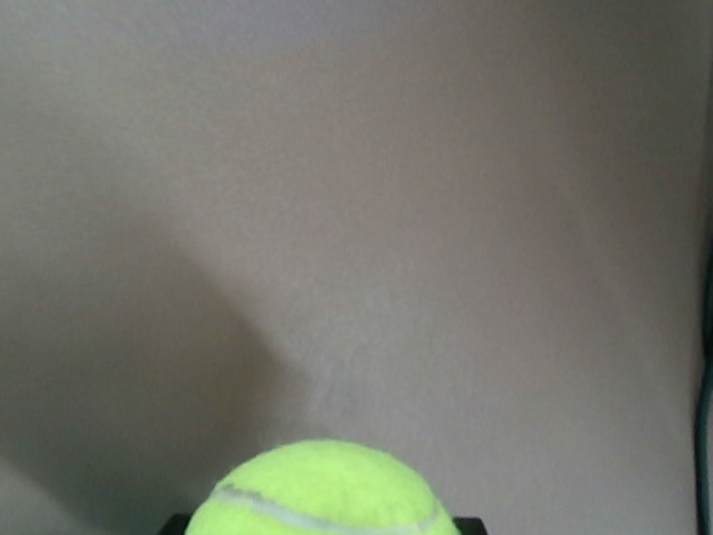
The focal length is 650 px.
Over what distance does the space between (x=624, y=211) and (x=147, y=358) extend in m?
0.169

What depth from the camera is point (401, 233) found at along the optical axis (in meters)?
0.194

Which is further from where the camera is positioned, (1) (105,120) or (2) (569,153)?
(2) (569,153)

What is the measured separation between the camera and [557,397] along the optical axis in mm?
233

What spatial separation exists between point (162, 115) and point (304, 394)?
0.284 feet

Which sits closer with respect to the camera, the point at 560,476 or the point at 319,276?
the point at 319,276

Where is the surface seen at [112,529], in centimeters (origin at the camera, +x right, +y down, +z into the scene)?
(-6.7, 7.2, 17.3)

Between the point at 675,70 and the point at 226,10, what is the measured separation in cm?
15.8

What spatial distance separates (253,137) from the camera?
172mm

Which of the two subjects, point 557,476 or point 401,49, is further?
point 557,476

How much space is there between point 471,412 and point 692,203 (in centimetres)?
11.9

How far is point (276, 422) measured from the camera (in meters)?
0.188

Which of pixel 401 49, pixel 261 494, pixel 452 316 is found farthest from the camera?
pixel 452 316

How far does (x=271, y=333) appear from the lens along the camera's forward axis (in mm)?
183

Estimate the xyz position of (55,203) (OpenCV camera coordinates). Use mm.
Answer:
(-71, -15, 155)

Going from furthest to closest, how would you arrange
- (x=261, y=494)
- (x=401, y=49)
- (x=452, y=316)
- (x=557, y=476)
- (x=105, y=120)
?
(x=557, y=476), (x=452, y=316), (x=401, y=49), (x=105, y=120), (x=261, y=494)

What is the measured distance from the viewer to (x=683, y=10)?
224 millimetres

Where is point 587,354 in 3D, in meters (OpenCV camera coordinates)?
(0.086, 0.033, 0.235)

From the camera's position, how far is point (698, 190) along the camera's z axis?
243 mm

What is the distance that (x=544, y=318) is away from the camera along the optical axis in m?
0.223

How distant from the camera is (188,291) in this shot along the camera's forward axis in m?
0.171

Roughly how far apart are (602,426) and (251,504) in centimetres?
16.9

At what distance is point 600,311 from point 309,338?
0.373 ft
